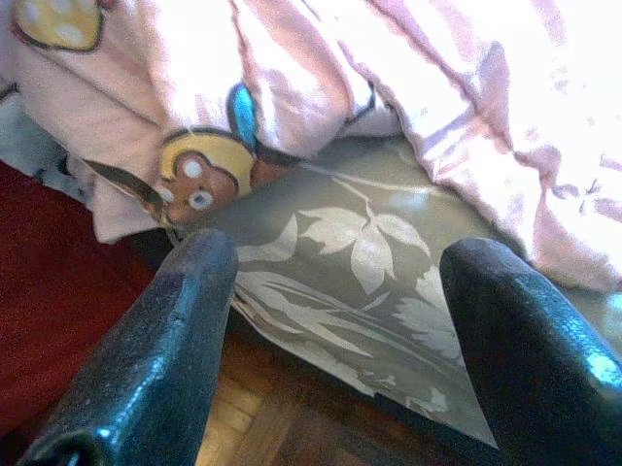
What's the distance to the point at (x=227, y=103) from the camera position? Give it in millimetres.
213 mm
What's the distance to the point at (x=572, y=76) from the camera position? Give it in millimetres.
264 mm
What's the distance to the point at (x=581, y=327) from the camera position? Give it in millimetres.
61 mm
What's the distance to the point at (x=490, y=399) from the camera position? Give it in millimetres.
78 mm
What's the distance to the point at (x=93, y=120) from the camera position? Give it in millimetres.
243 mm
